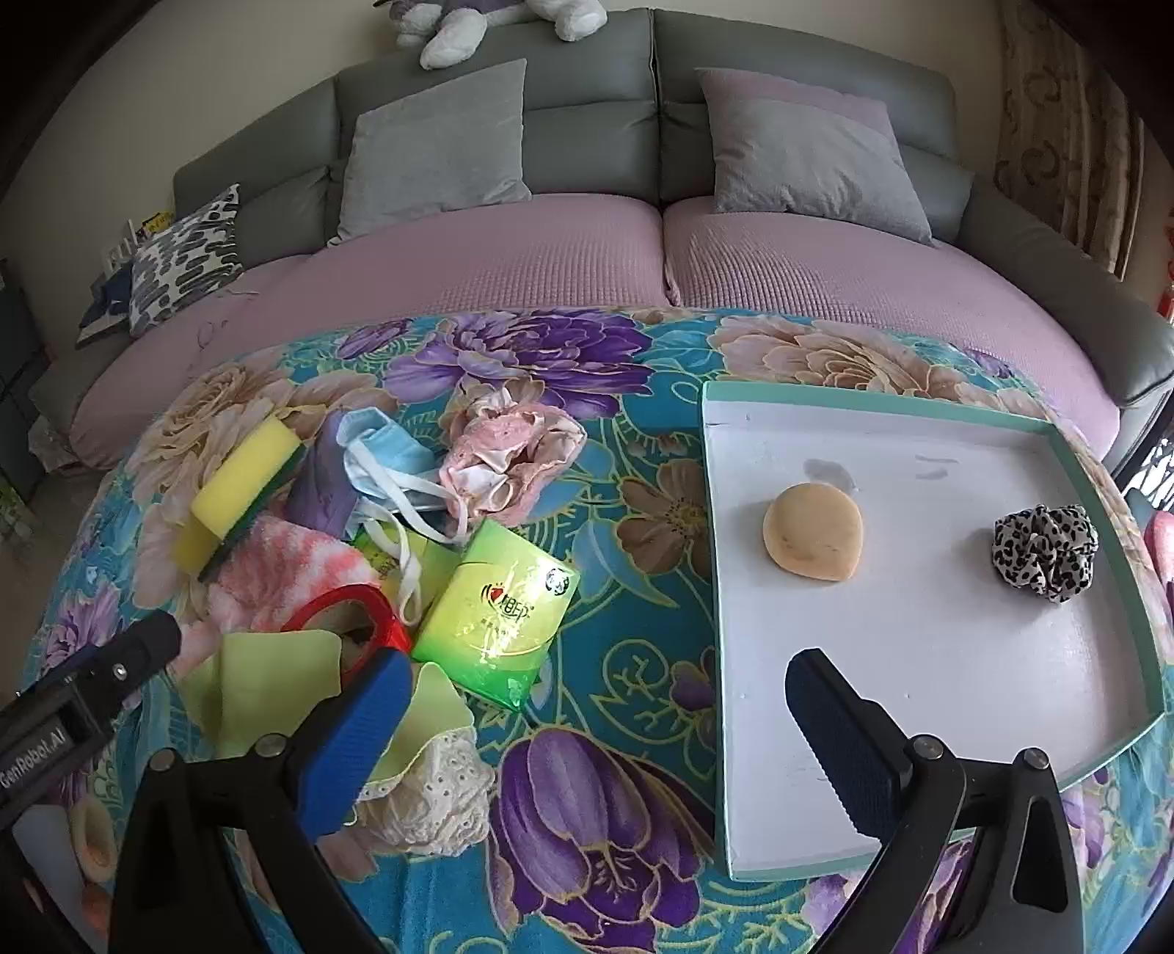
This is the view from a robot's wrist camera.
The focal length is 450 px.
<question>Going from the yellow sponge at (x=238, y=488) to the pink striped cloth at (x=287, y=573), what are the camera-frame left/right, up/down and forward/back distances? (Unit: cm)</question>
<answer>right by 3.2 centimeters; down by 3.7 centimeters; forward by 0.0 centimeters</answer>
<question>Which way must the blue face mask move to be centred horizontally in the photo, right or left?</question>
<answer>right</answer>
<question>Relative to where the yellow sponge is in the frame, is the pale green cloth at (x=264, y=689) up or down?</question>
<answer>down</answer>
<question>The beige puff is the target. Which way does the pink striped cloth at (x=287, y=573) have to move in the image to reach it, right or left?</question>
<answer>right</answer>
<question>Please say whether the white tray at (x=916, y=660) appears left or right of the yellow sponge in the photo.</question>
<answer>right</answer>
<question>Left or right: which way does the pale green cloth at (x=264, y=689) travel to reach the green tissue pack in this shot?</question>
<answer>right</answer>
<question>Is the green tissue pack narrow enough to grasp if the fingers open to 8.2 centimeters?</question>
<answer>yes</answer>
